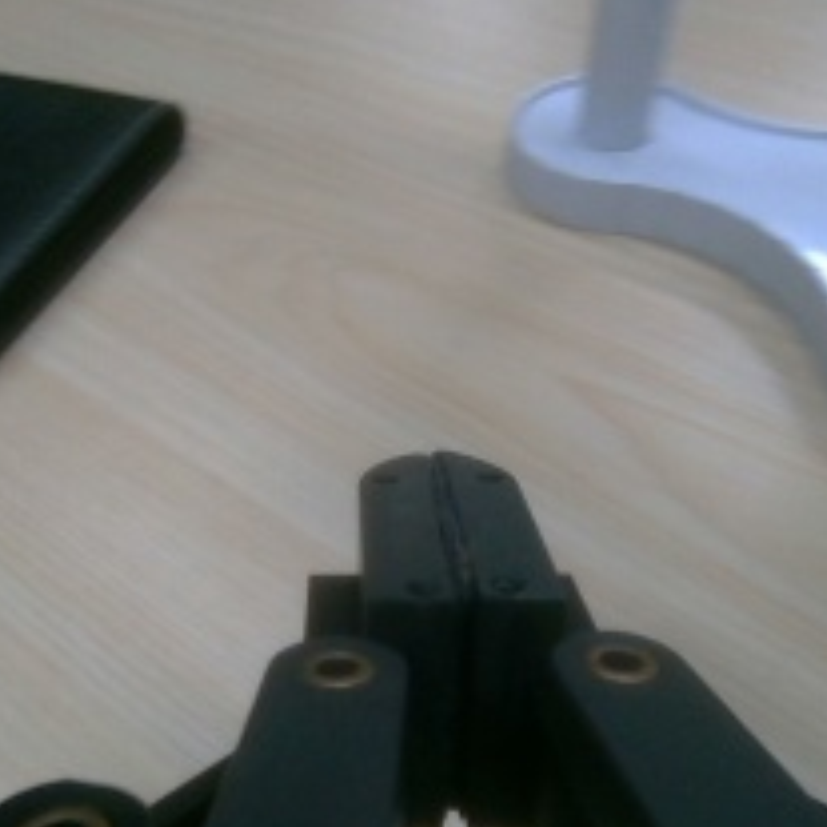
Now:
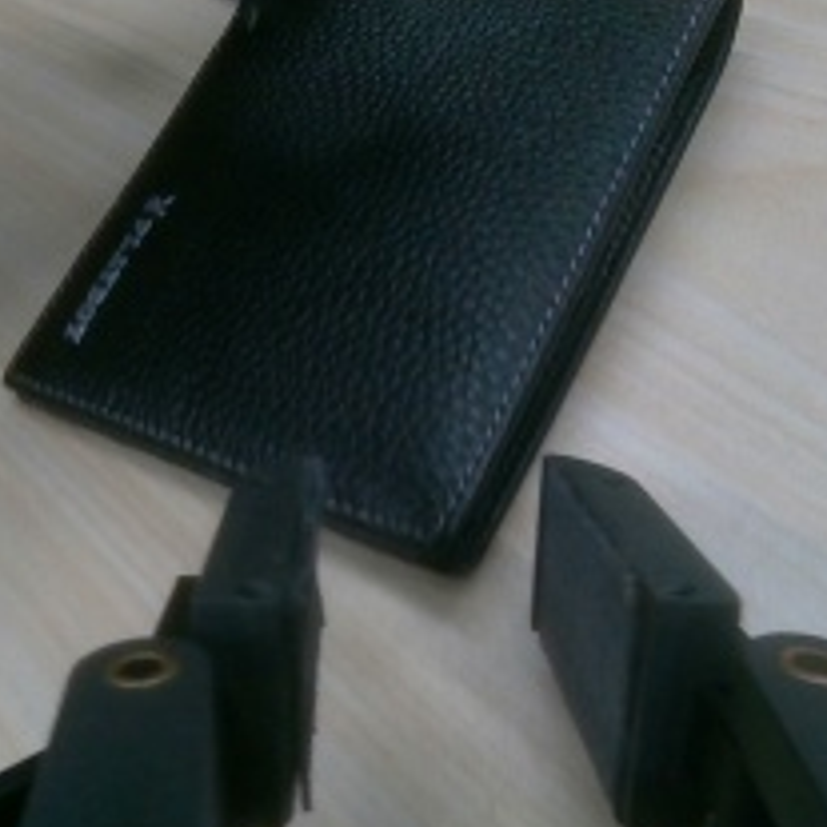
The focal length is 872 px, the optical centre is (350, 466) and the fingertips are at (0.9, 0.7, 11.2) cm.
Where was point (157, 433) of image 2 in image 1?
out of view
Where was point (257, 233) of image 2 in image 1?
out of view
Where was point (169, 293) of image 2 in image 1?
out of view
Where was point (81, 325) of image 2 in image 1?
out of view
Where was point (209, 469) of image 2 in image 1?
out of view
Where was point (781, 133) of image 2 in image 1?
[202, 189]
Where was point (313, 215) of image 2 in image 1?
out of view
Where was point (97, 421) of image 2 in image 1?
out of view
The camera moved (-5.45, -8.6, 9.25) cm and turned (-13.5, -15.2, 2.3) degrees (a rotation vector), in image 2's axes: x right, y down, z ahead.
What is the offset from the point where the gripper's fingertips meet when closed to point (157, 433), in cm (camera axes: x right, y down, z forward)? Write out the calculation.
In image 1: out of view, so can't triangulate
Depth ≈ 14.5 cm
Right of the camera = (x - centre x) · depth / focal length = (157 - 350) · 14.5 / 872 = -3.2 cm
Down from the camera = (y - centre y) · depth / focal length = (433 - 466) · 14.5 / 872 = -0.5 cm
Offset = (right, down, depth) - fingertips = (-3.2, -0.5, 14.5) - (0.9, 0.7, 11.2) = (-4.1, -1.2, 3.3) cm
Is that point where the fingertips would close? no
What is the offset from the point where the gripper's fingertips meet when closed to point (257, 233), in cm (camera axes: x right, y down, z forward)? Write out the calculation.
In image 1: out of view, so can't triangulate
Depth ≈ 15.3 cm
Right of the camera = (x - centre x) · depth / focal length = (257 - 350) · 15.3 / 872 = -1.6 cm
Down from the camera = (y - centre y) · depth / focal length = (233 - 466) · 15.3 / 872 = -4.1 cm
Offset = (right, down, depth) - fingertips = (-1.6, -4.1, 15.3) - (0.9, 0.7, 11.2) = (-2.5, -4.8, 4.1) cm
Is that point where the fingertips would close? no
